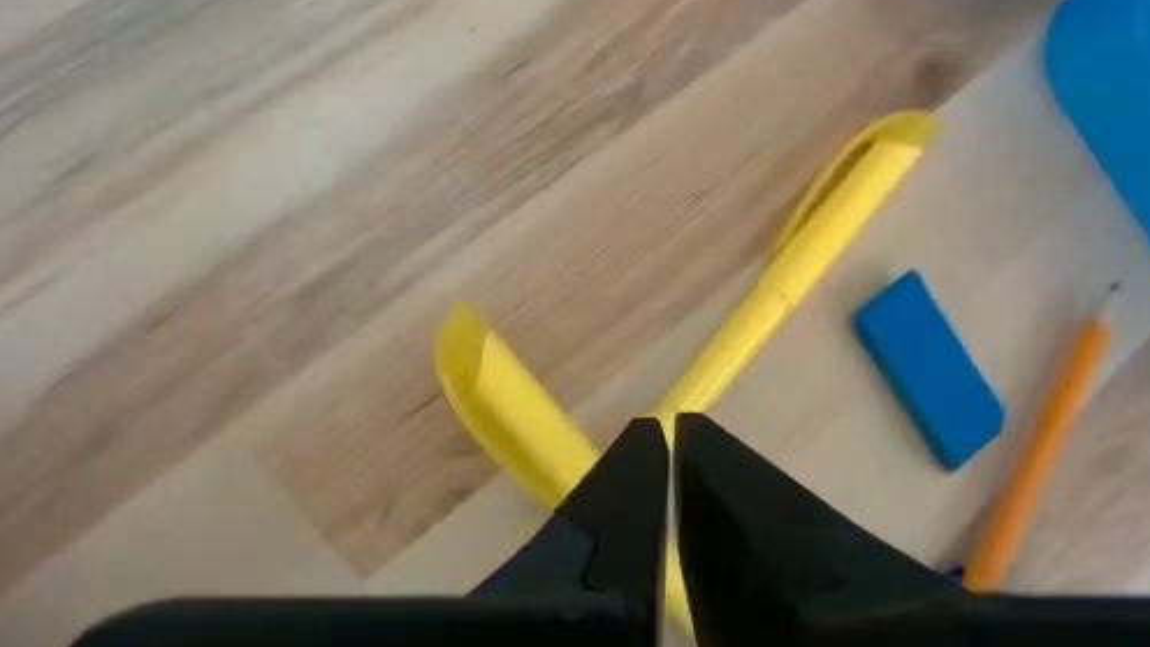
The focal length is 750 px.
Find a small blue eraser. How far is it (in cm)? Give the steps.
Position in the image: (928, 367)
Opposite edges: (879, 292), (979, 448)
Size in pixels = √((979 - 879)² + (448 - 292)²) = 185 px
Real size ≈ 4.8 cm
Distance from the camera = focal length · real size / size in pixels = 750 · 4.8 / 185 = 19.5 cm
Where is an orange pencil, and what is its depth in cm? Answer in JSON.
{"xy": [1044, 451], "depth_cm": 19.6}
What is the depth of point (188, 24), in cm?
16.1
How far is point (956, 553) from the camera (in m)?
0.19
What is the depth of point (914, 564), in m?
0.06
